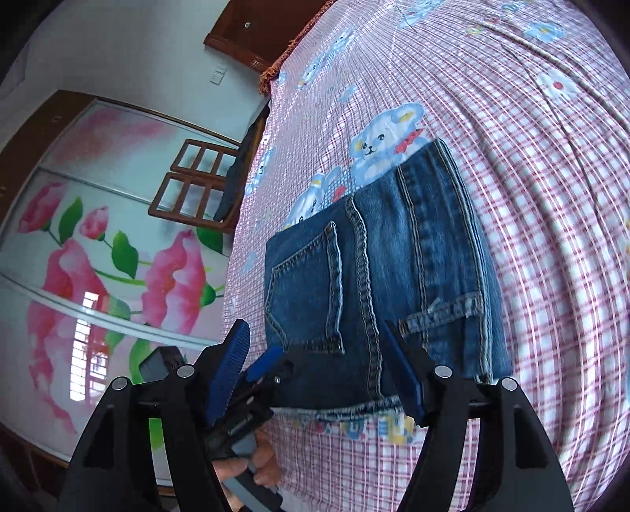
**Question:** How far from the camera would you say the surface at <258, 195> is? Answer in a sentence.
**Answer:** The picture puts the surface at <258, 195> at a depth of 23.0 inches.

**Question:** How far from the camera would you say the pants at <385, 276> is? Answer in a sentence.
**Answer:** The picture puts the pants at <385, 276> at a depth of 6.3 inches.

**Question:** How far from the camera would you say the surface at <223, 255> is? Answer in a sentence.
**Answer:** The picture puts the surface at <223, 255> at a depth of 56.6 inches.

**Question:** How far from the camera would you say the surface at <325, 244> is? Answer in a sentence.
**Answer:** The picture puts the surface at <325, 244> at a depth of 8.9 inches.

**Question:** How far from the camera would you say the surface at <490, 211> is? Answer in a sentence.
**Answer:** The picture puts the surface at <490, 211> at a depth of 5.1 inches.

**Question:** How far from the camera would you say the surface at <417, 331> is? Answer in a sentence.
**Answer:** The picture puts the surface at <417, 331> at a depth of 5.1 inches.

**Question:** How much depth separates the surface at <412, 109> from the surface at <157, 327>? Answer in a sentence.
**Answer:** Taking the surface at <412, 109> as the reference, the surface at <157, 327> is farther away by 33.2 inches.

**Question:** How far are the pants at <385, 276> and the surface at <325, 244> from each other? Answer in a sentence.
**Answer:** Taking depth into account, the pants at <385, 276> and the surface at <325, 244> are 3.2 inches apart.

